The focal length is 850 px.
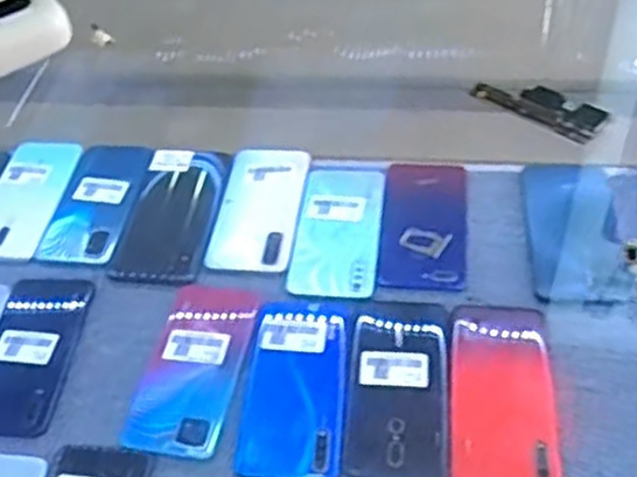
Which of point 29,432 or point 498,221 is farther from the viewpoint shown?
point 498,221

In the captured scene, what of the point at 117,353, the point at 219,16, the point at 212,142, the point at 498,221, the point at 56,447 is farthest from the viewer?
the point at 219,16

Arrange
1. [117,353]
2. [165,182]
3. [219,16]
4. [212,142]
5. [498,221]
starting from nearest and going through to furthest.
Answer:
[117,353] → [498,221] → [165,182] → [212,142] → [219,16]

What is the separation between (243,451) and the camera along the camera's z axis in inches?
24.11

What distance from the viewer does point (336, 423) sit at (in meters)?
0.619

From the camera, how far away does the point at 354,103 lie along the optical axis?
37.54 inches

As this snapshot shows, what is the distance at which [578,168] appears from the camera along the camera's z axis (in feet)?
2.599

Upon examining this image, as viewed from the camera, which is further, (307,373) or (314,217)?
(314,217)

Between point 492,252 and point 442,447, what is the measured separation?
7.62 inches

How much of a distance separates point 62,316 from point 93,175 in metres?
0.169

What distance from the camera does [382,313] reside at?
2.268 feet

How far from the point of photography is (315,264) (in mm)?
732

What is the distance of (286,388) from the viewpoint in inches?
25.29

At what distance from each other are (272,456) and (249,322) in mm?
122

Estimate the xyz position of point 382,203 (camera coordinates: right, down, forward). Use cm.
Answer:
(5.7, -3.2, 77.2)

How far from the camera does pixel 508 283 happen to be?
27.87 inches

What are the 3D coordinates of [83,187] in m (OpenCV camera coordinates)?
(-0.227, -0.050, 0.810)

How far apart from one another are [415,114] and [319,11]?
1.011ft

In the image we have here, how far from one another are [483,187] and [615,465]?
280 millimetres

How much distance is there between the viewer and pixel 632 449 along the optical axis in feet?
1.985

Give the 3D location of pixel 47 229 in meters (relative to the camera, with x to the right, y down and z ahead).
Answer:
(-0.253, -0.009, 0.780)

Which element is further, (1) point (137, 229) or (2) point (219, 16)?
(2) point (219, 16)
